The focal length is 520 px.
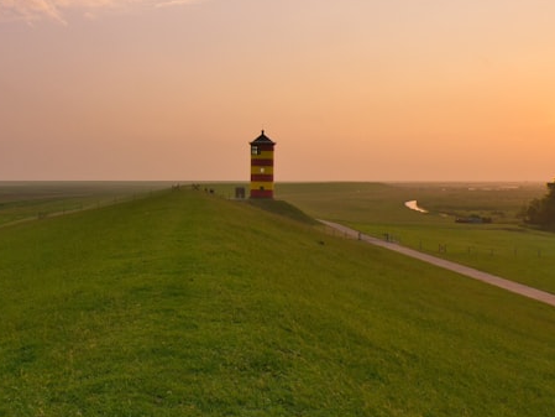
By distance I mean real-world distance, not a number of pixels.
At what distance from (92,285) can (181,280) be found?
3244mm

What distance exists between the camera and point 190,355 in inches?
441

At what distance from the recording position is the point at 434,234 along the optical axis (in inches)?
3402

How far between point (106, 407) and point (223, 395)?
2.06 m

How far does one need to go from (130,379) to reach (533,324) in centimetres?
2162

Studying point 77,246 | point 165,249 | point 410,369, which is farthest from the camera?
point 77,246

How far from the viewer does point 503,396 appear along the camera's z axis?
14.7m

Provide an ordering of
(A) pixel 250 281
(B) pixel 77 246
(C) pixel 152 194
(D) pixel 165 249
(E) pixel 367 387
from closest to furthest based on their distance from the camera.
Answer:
1. (E) pixel 367 387
2. (A) pixel 250 281
3. (D) pixel 165 249
4. (B) pixel 77 246
5. (C) pixel 152 194

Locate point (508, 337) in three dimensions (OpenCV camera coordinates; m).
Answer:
(8.02, 4.56, 22.17)

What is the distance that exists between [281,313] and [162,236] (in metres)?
10.2

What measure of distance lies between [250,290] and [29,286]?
28.5 feet

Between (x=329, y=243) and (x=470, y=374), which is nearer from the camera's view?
(x=470, y=374)

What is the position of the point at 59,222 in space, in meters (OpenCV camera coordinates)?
(-18.18, 1.30, 41.22)

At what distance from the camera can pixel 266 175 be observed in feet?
223

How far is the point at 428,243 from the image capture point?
72.7 metres

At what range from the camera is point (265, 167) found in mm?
67023

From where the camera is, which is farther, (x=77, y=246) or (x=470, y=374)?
(x=77, y=246)

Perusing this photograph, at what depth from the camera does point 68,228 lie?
35.0m

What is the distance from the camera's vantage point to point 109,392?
967cm

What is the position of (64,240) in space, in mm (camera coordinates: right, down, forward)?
(-12232, 1945, 28507)

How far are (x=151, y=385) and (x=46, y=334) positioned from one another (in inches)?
184

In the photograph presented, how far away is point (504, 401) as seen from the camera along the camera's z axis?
566 inches

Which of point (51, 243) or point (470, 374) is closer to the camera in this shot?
point (470, 374)
